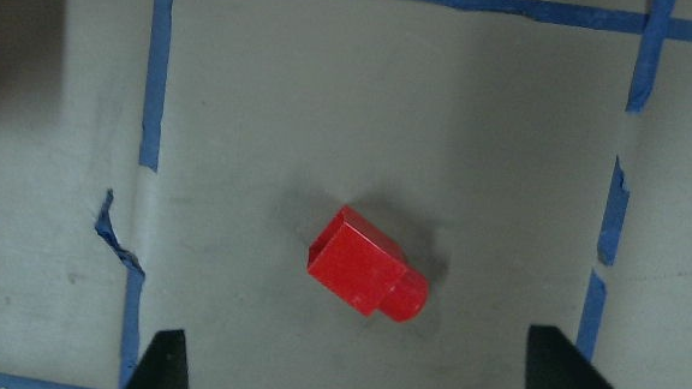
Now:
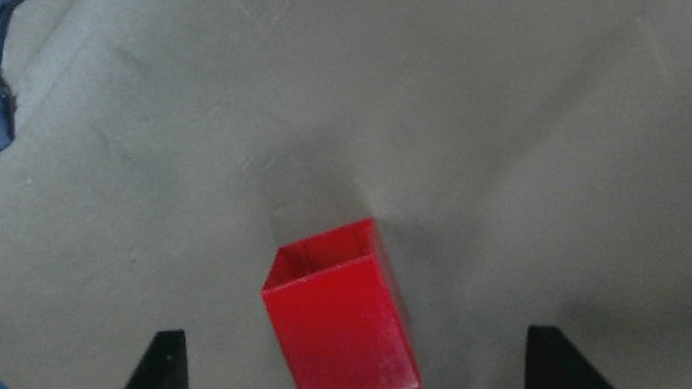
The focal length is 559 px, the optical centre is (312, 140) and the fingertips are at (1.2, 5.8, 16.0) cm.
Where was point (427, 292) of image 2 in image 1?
[397, 224]
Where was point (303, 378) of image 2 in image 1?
[350, 299]
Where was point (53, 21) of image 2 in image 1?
[130, 205]
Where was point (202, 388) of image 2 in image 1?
[317, 343]
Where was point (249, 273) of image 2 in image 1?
[300, 268]
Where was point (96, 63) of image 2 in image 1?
[164, 212]
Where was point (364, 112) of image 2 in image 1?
[308, 156]
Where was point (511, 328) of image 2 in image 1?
[450, 214]
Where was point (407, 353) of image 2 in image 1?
[391, 258]
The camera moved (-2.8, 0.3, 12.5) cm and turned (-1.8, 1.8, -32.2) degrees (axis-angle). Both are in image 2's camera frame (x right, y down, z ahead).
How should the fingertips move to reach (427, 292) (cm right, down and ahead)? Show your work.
Same point in image 1: (397, 224)
Lens distortion: small
Corrected for the turn = (397, 224) rotated by (1.8, -1.8, 32.2) degrees = (327, 234)
Shift in x = 327 - 427 = -100 px
Pixels from centre = 327 - 312 = 15 px
Depth = (focal length * move right - pixels from centre * move ahead) / shift = (559 * (-2.8) - 15 * 12.5) / (-100) = (-1565.2 - 187.5) / (-100) = -1752.7 / (-100) = 17.5 cm
Right of the camera = (x - centre x) * depth / focal length = (427 - 312) * 17.5 / 559 = 3.6 cm
Down from the camera = (y - centre y) * depth / focal length = (292 - 140) * 17.5 / 559 = 4.8 cm
Offset = (right, down, depth) - fingertips = (3.6, 4.8, 17.5) - (1.2, 5.8, 16.0) = (2.4, -1.0, 1.5) cm
Between the fingers? no
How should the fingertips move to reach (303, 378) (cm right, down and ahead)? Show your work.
Same point in image 1: (350, 299)
Lens distortion: small
Corrected for the turn = (350, 299) rotated by (1.8, -1.8, 32.2) degrees = (248, 272)
Shift in y = 272 - 378 = -106 px
Pixels from centre = 272 - 140 = 132 px
Depth = (focal length * move down - pixels from centre * move ahead) / shift = (559 * 0.3 - 132 * 12.5) / (-106) = (167.7 - 1650) / (-106) = -1482.3 / (-106) = 14.0 cm
Right of the camera = (x - centre x) * depth / focal length = (303 - 312) * 14.0 / 559 = -0.2 cm
Down from the camera = (y - centre y) * depth / focal length = (378 - 140) * 14.0 / 559 = 6.0 cm
Offset = (right, down, depth) - fingertips = (-0.2, 6.0, 14.0) - (1.2, 5.8, 16.0) = (-1.4, 0.2, -2.0) cm
Between the fingers? yes
